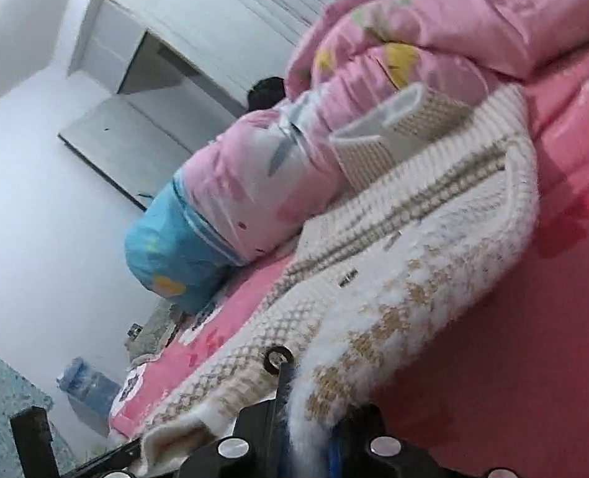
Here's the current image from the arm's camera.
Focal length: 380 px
When you look at this picture and think about how far things are from the camera, which would you say is nearer, the surface at [251, 24] or the surface at [122, 126]?
The surface at [251, 24].

what depth is the surface at [156, 62] at
(in feet) Roughly is fine.
Approximately 10 ft.

farther from camera: the surface at [447, 432] than the surface at [341, 202]? (yes/no)
No.

Let me know the depth of the surface at [337, 10]. (in feet) Roughly is fine.
Approximately 2 ft.

If I'm looking through this camera, how far away is the surface at [40, 85] in feet? Roughly is fine.
Approximately 9 ft.

